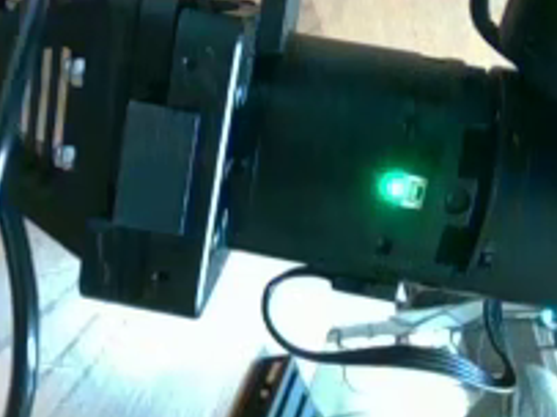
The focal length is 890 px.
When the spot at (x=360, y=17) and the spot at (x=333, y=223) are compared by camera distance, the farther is the spot at (x=360, y=17).
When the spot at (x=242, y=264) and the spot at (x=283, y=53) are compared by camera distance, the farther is the spot at (x=242, y=264).
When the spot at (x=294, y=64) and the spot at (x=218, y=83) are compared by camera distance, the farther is the spot at (x=294, y=64).
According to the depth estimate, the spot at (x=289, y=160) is 8.0in from the camera.
